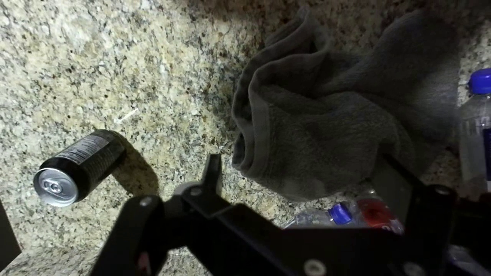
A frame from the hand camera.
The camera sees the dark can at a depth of 343 millimeters.
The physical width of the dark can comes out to 64 millimeters.
